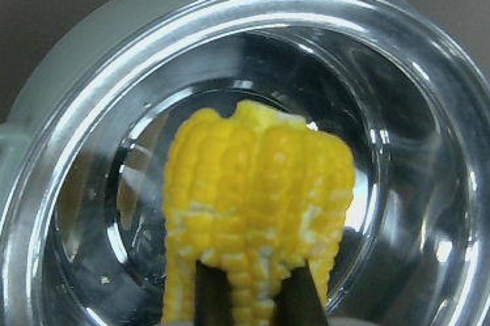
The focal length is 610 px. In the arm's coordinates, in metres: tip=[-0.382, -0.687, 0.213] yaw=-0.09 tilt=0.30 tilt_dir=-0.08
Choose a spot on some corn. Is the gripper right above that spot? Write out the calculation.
Corn: pixel (258, 186)
Spot straight below the gripper: (132, 153)
Offset right in the image ≈ 0.000 m
Offset up in the image ≈ 0.032 m, after correcting for the viewing angle (in raw pixels, the point is below the landing spot)
Image right, in the arm's axes = (cos(yaw), sin(yaw)) = (cos(-0.09), sin(-0.09)) = (0.996, -0.090)
Image up, in the arm's axes = (-sin(yaw), cos(yaw)) = (0.090, 0.996)
Move = offset right × image right + offset up × image up = 0.000 × (0.996, -0.090) + 0.032 × (0.090, 0.996) = (0.003, 0.032) m
Target = tip + move = (-0.382, -0.687) + (0.003, 0.032) = (-0.379, -0.655) m
Distance to move = √(0.003² + 0.032²) = 0.032 m
Lined up (within 0.02 m)? 0.032 ≥ 0.02, so no
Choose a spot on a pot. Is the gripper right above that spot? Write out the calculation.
Pot: pixel (444, 233)
Spot straight below the gripper: (132, 153)
Offset right in the image ≈ 0.149 m
Offset up in the image ≈ -0.041 m
Image right, in the arm's axes = (cos(yaw), sin(yaw)) = (cos(-0.09), sin(-0.09)) = (0.996, -0.090)
Image up, in the arm's axes = (-sin(yaw), cos(yaw)) = (0.090, 0.996)
Move = offset right × image right + offset up × image up = 0.149 × (0.996, -0.090) + (-0.041) × (0.090, 0.996) = (0.145, -0.054) m
Target = tip + move = (-0.382, -0.687) + (0.145, -0.054) = (-0.237, -0.741) m
Distance to move = √(0.145² + (-0.054)²) = 0.155 m
Lined up (within 0.02 m)? 0.155 ≥ 0.02, so no
